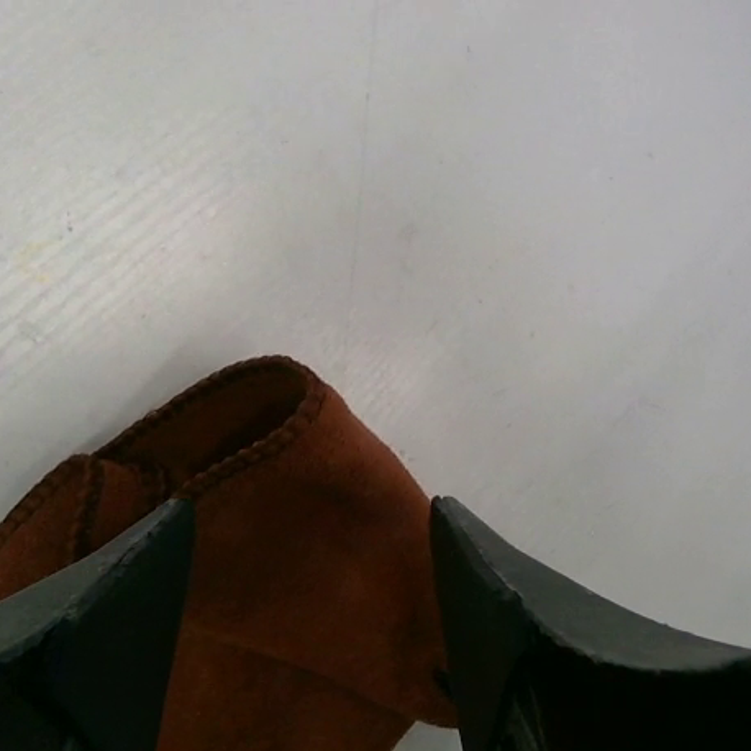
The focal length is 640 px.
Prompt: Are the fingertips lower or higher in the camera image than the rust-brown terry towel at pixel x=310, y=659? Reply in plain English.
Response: In the camera image, the fingertips appear higher than the rust-brown terry towel at pixel x=310, y=659.

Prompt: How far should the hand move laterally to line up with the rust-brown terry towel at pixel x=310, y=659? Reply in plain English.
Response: It's 4 mm to the left.

